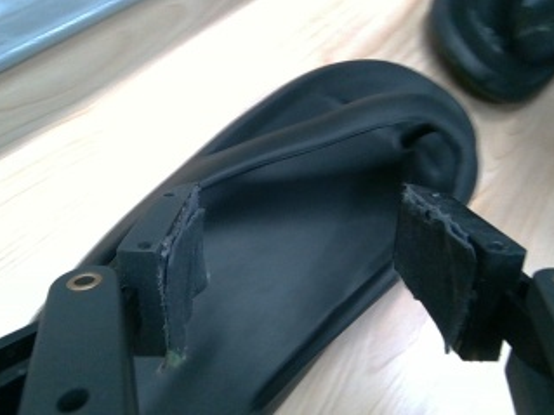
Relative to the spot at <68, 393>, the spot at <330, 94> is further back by 6.9 inches.
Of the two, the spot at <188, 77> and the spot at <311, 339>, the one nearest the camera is the spot at <311, 339>.
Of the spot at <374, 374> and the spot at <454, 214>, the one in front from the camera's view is the spot at <454, 214>.
